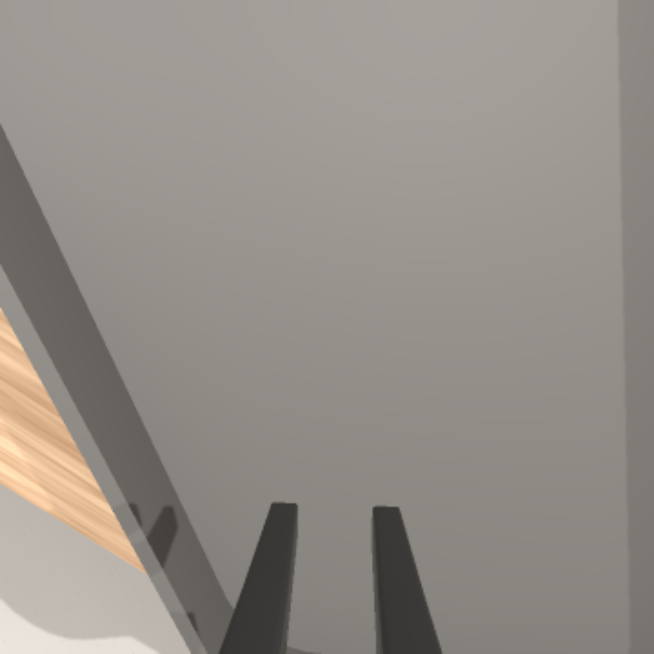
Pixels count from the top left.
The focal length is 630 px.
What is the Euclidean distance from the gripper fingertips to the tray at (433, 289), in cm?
6 centimetres
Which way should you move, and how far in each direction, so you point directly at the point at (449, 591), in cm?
Right by 4 centimetres and down by 8 centimetres
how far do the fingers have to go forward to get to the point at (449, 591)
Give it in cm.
6 centimetres
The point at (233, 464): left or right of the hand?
Left
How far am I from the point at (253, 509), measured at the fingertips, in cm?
9 centimetres
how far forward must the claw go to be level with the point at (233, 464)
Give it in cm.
7 centimetres
